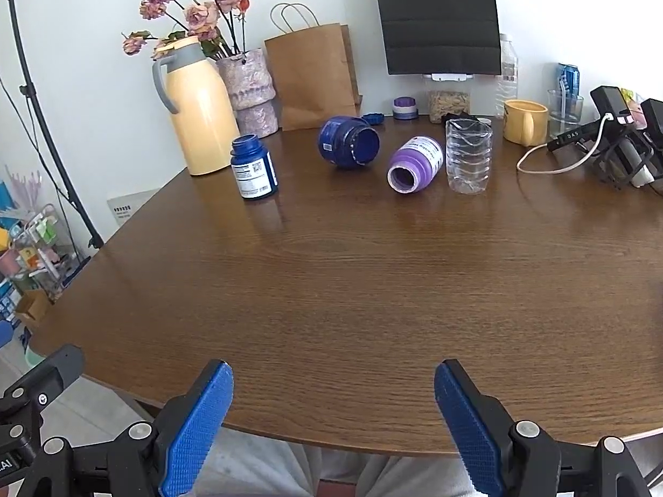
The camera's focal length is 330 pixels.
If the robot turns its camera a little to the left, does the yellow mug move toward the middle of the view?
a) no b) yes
a

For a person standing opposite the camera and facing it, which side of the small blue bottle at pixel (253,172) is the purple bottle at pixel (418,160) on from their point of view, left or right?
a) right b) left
b

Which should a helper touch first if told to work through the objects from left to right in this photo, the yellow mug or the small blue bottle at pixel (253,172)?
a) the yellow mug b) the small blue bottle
b

